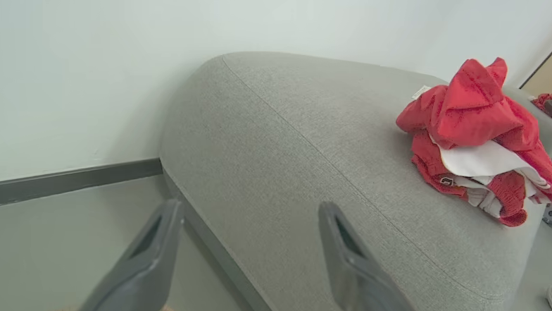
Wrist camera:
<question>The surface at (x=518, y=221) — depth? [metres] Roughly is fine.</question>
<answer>0.46 m</answer>
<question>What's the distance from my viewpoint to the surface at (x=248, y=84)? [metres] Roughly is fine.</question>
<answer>0.51 m</answer>
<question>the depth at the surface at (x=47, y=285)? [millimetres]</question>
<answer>451 mm</answer>
